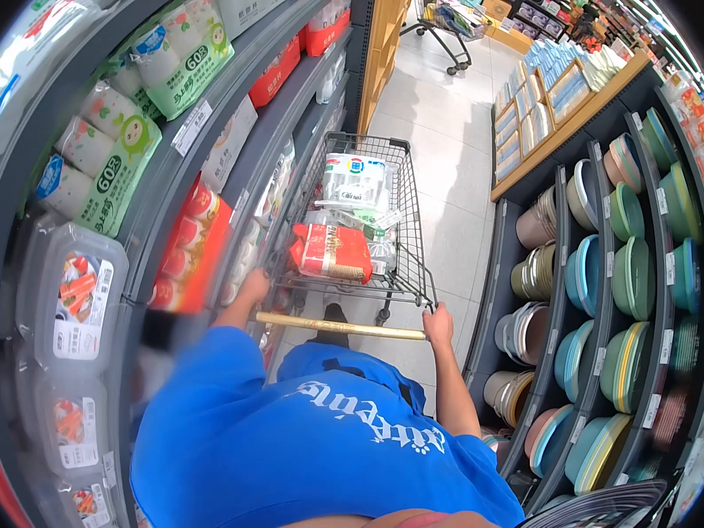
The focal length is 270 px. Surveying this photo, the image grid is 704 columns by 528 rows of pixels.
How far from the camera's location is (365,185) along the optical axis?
120.6 cm

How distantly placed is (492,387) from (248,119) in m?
1.777

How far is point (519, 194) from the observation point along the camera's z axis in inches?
61.78

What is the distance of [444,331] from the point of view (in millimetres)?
640

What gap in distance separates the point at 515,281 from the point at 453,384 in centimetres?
138.3

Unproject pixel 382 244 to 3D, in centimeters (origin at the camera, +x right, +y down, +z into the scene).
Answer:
(11.8, -7.5, 105.3)

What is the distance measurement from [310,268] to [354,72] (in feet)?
3.561

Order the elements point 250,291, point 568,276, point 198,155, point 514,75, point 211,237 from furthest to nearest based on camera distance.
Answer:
point 514,75 > point 568,276 > point 250,291 > point 211,237 > point 198,155

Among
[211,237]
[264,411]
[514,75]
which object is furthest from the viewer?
[514,75]

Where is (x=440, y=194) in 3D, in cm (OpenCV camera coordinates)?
(64.2, -50.7, 186.4)

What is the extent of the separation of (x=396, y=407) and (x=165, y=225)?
1.629 feet

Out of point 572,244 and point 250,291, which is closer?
point 250,291

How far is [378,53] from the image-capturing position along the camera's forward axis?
1.109 meters

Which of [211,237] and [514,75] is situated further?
[514,75]

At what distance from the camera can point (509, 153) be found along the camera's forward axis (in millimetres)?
1703

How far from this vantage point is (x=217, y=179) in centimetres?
62.4

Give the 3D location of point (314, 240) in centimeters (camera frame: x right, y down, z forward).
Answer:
(-12.9, -8.1, 93.1)

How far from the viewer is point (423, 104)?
2.120 metres

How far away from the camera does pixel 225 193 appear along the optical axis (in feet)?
2.188

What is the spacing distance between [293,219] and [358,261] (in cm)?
57.8

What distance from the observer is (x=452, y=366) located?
0.558m

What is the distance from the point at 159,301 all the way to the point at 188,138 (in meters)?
0.316

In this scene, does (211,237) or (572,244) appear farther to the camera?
(572,244)
